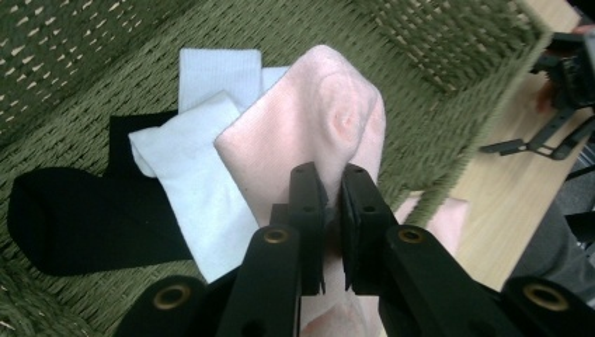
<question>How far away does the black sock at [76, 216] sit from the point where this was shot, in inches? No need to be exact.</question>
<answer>The depth is 9 inches.</answer>
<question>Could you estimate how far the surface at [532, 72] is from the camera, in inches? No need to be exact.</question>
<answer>Roughly 13 inches.</answer>
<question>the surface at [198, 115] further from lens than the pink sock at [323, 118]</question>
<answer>Yep</answer>
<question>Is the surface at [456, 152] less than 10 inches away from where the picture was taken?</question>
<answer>Yep</answer>
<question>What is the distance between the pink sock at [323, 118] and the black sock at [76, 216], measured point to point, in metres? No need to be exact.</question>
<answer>Estimated: 0.21 metres.</answer>
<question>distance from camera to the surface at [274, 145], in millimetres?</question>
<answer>I'd estimate 110 millimetres.</answer>
